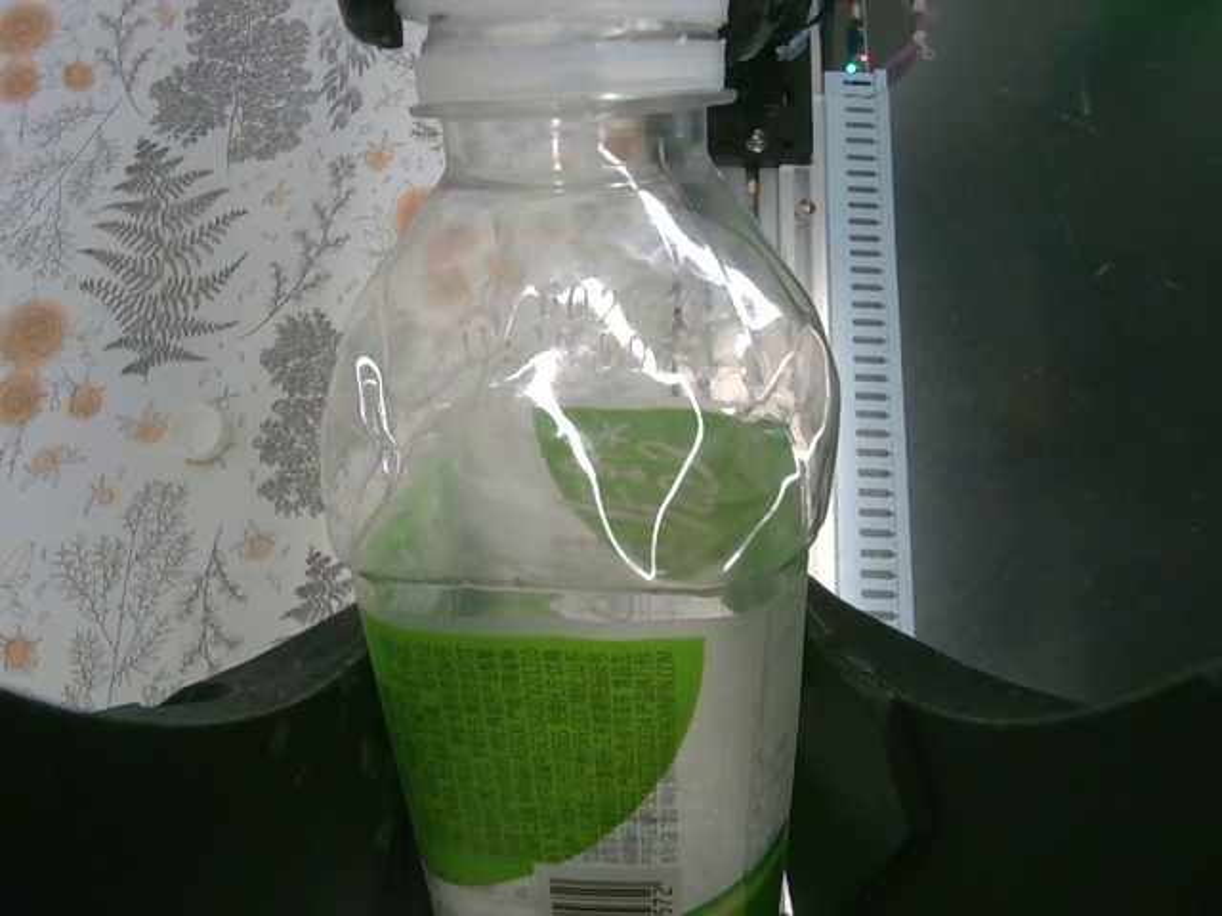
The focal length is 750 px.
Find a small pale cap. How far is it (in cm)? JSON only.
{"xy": [197, 436], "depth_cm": 41.7}
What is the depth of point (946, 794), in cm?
6.1
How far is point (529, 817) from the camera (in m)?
0.079
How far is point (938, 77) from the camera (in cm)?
47.0
